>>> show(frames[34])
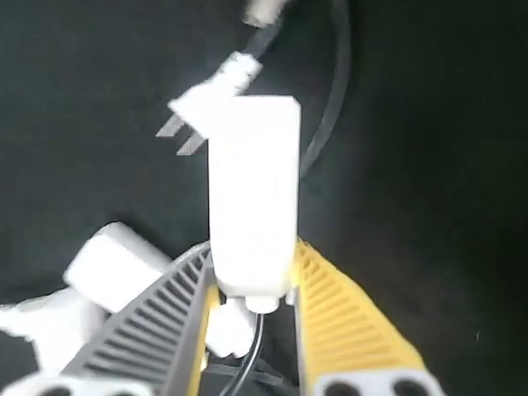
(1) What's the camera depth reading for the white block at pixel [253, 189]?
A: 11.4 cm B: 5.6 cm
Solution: A
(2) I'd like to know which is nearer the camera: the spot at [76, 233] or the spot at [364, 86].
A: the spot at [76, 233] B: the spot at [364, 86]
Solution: B
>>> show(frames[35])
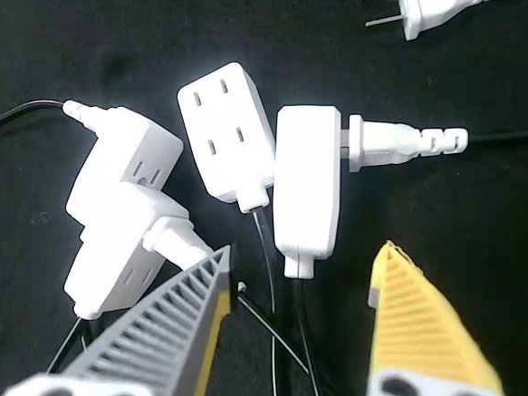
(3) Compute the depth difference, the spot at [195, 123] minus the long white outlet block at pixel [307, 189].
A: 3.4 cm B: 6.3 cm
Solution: A
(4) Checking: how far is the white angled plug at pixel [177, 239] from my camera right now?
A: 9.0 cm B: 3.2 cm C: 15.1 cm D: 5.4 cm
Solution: C
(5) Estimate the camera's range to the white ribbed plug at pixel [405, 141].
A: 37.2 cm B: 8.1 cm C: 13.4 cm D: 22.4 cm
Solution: C
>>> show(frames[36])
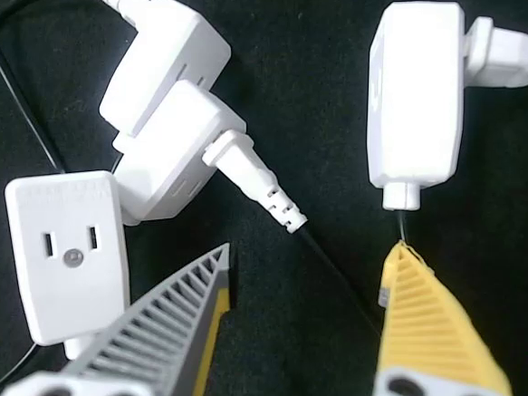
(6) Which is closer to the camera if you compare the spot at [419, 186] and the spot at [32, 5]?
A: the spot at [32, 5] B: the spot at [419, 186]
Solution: B
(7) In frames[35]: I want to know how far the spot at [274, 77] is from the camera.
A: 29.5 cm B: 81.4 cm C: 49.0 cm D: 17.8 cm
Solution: D
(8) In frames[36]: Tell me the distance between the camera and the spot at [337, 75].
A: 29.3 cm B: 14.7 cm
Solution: B
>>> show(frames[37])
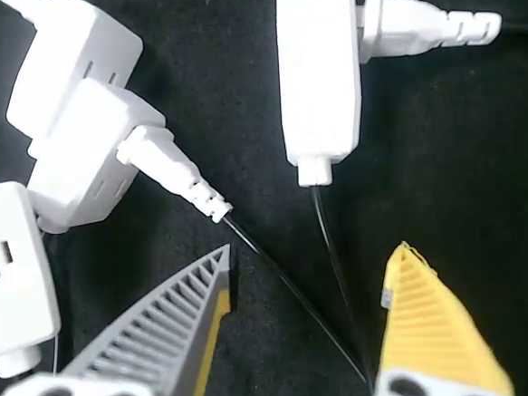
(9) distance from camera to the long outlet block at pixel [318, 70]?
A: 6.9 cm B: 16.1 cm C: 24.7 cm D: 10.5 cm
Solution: D
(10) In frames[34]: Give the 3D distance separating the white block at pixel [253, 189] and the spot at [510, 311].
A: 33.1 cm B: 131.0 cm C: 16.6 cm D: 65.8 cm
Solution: C
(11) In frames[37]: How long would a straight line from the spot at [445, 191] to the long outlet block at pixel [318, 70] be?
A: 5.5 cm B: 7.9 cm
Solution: A
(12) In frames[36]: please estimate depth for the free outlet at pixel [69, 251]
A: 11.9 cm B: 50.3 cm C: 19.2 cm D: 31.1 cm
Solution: A
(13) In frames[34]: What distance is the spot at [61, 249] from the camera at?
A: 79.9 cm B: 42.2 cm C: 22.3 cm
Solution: C
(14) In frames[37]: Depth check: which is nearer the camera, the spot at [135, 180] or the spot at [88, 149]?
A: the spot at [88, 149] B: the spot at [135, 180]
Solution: A
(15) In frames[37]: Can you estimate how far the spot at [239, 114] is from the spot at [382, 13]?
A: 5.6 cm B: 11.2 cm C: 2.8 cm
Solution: A
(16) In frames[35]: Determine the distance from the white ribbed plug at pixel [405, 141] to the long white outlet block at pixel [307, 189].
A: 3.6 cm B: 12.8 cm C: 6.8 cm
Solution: A
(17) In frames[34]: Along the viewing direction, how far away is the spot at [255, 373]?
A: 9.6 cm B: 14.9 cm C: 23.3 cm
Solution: C
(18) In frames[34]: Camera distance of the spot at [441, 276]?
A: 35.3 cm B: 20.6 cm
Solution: B
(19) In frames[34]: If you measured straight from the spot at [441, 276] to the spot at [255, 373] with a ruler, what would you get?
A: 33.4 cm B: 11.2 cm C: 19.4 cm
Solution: B
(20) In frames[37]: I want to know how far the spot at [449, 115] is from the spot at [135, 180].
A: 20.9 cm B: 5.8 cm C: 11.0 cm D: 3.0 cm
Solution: C
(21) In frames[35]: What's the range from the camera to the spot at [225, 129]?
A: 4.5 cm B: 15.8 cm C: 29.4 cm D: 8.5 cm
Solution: B
